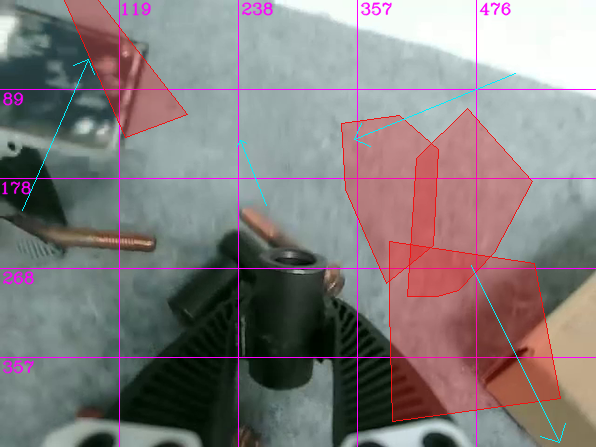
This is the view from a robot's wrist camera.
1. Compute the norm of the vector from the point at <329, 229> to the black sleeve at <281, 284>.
Approximately 13.1 centimetres
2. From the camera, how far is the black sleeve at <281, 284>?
Approximately 11.5 centimetres
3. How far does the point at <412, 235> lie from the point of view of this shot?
Approximately 24.8 centimetres
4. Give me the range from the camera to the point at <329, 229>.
Approximately 24.5 centimetres
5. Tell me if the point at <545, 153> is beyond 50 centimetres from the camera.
No
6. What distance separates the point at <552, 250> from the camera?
Approximately 25.1 centimetres
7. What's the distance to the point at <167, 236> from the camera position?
Approximately 23.0 centimetres
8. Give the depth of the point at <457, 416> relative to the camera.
Approximately 18.3 centimetres
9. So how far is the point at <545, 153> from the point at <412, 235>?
Approximately 14.4 centimetres
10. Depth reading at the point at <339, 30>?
Approximately 41.1 centimetres
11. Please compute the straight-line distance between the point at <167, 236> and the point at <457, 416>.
Approximately 16.8 centimetres
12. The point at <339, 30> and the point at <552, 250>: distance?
Approximately 28.4 centimetres
